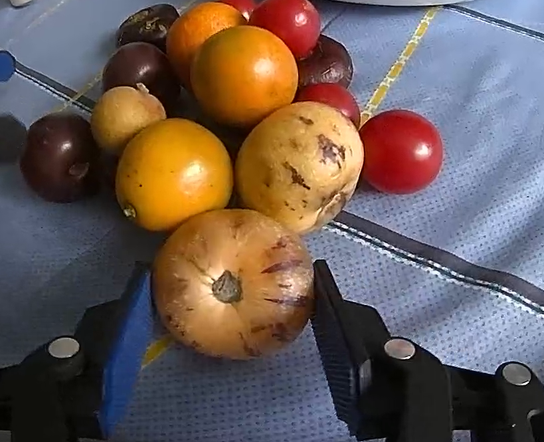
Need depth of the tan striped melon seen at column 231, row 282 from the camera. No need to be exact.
Approx. 11 centimetres.
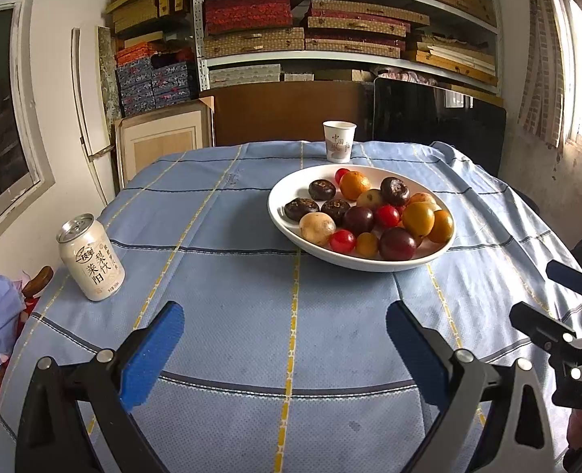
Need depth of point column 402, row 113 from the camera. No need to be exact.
Approx. 111 centimetres.
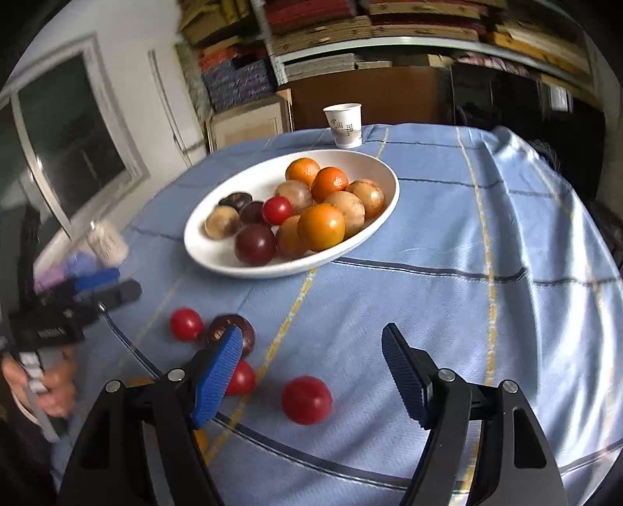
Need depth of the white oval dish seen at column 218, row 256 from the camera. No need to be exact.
Approx. 25 centimetres.
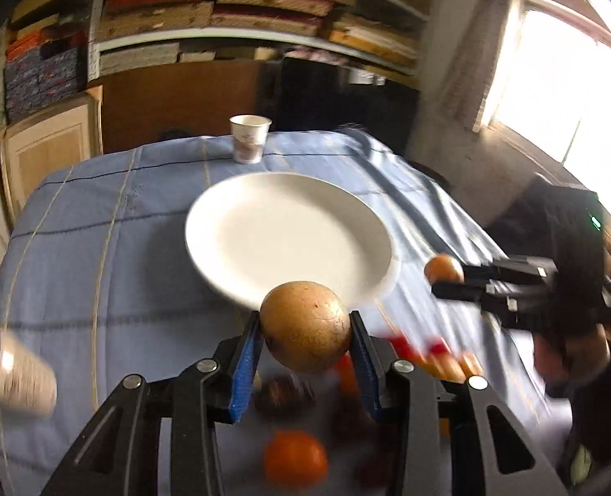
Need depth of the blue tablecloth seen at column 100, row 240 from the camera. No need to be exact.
Approx. 27 centimetres.
